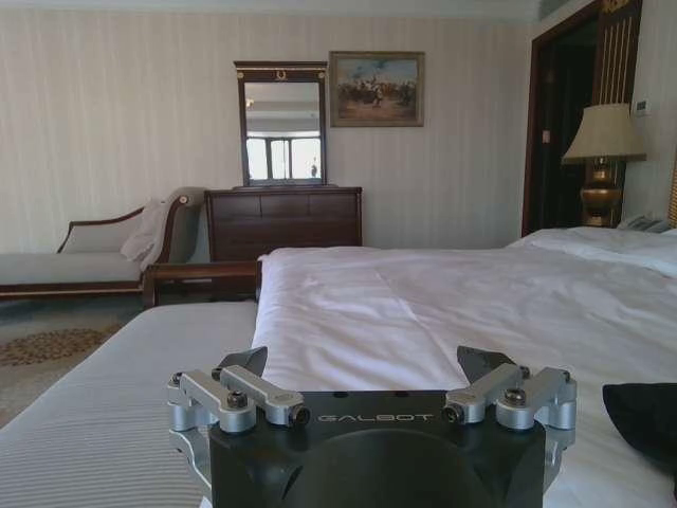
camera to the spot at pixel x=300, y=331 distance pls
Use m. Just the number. 0.75
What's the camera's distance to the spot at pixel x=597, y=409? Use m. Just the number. 0.48
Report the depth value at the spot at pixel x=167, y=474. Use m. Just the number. 0.65
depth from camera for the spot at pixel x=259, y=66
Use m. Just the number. 3.34
